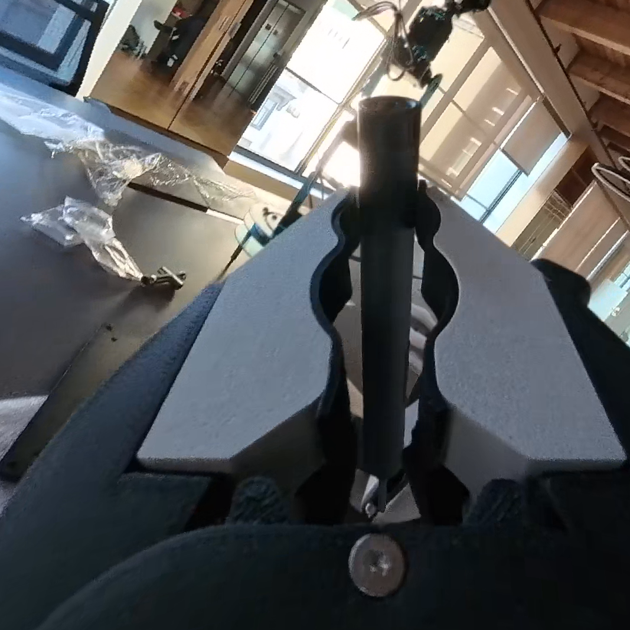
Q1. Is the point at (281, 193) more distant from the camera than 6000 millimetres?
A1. no

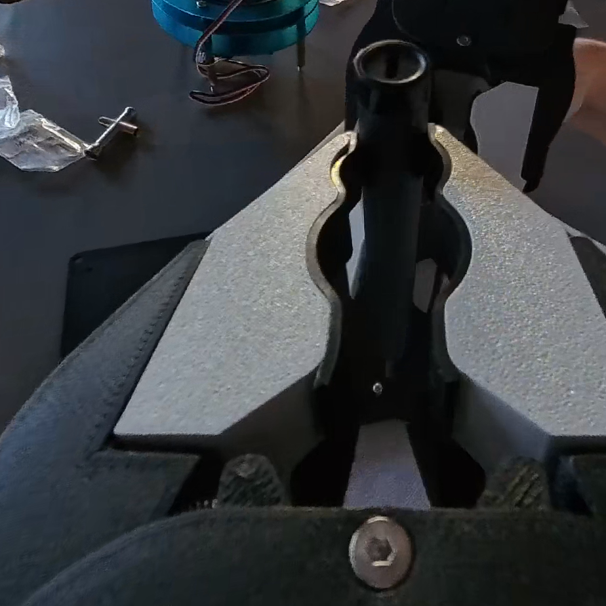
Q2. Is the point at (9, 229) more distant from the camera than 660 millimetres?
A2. no

